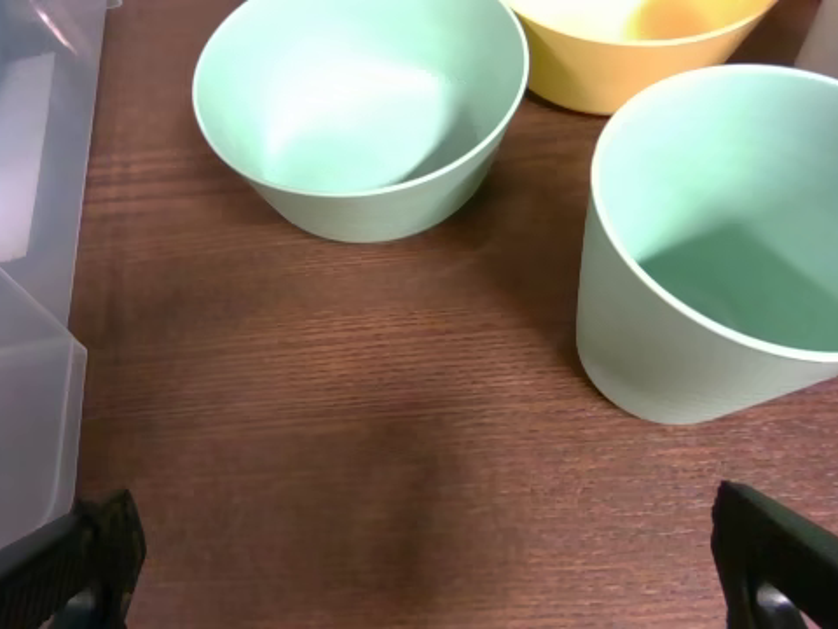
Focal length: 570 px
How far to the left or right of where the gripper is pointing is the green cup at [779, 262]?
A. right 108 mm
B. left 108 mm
A.
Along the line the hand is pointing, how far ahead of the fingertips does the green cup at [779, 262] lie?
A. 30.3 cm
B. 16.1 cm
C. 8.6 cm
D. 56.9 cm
C.
